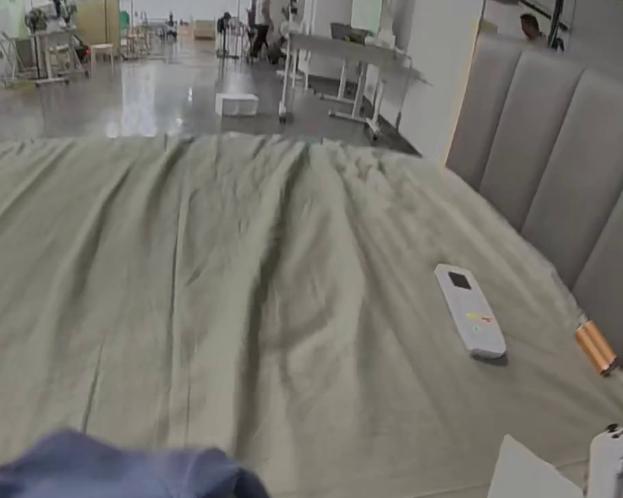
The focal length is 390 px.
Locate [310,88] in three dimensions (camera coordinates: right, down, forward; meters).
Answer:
(0.096, -2.010, 4.752)

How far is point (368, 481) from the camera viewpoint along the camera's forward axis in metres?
0.24

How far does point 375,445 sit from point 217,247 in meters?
0.27

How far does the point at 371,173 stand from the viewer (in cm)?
77.4

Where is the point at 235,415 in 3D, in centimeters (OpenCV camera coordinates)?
(-5.1, 11.9, 25.6)

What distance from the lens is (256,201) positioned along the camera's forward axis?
1.822ft

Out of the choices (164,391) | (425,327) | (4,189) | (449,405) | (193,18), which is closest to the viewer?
(164,391)

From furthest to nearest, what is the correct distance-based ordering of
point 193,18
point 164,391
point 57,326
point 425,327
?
point 193,18
point 425,327
point 57,326
point 164,391

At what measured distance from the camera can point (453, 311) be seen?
0.43m

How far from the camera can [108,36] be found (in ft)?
17.48

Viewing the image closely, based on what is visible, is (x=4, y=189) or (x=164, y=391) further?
(x=4, y=189)

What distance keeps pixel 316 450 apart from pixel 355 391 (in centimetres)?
6.9

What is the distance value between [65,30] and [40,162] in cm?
588.5

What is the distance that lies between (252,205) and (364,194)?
8.34 inches

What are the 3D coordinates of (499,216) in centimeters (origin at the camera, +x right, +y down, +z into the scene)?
(37.3, -7.9, 73.5)

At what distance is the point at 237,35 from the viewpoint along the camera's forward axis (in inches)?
243.10

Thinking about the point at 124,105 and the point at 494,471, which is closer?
the point at 494,471

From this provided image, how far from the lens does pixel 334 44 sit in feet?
9.61

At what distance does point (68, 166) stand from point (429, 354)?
62.3 centimetres

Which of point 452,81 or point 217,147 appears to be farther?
point 452,81

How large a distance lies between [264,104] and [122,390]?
3.68m

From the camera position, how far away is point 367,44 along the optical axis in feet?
9.82

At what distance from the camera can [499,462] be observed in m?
0.28
